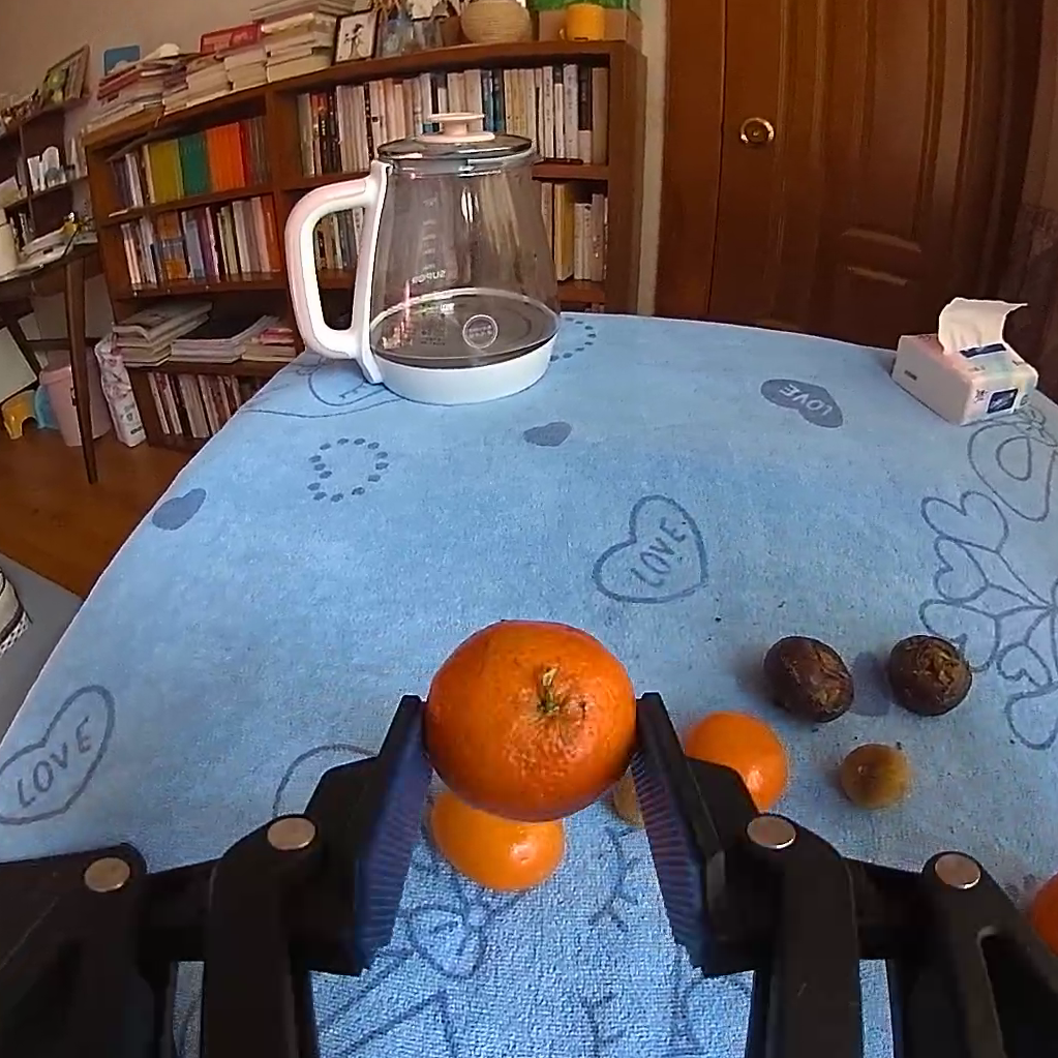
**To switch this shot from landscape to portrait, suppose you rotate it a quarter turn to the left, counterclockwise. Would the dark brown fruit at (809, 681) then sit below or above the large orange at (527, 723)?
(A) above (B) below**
(A)

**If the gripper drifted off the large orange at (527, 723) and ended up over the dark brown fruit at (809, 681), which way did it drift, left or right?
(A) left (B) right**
(B)

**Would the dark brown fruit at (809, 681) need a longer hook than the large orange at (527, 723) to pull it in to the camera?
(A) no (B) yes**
(B)

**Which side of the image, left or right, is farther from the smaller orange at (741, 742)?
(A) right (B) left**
(B)

